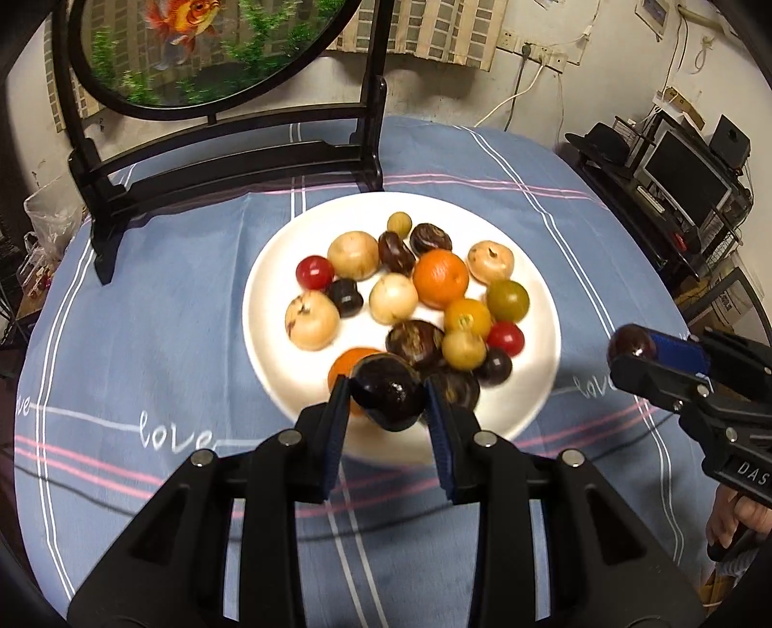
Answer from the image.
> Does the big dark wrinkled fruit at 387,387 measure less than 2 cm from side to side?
no
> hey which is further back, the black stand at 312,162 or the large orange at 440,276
the black stand
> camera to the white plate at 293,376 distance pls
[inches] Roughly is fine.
7 in
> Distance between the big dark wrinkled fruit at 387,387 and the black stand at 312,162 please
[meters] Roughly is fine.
0.29 m
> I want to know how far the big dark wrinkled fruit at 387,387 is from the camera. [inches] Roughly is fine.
4 in
